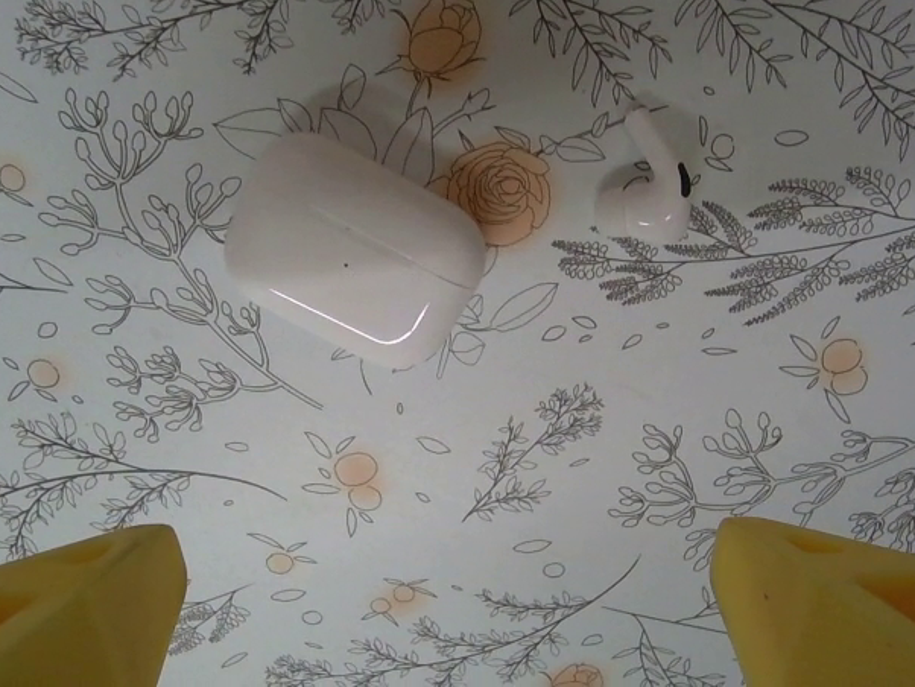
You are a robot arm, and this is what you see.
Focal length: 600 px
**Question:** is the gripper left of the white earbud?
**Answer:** yes

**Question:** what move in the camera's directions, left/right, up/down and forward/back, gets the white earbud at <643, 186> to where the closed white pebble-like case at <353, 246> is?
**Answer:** left 6.9 cm / down 1.6 cm / back 0.9 cm

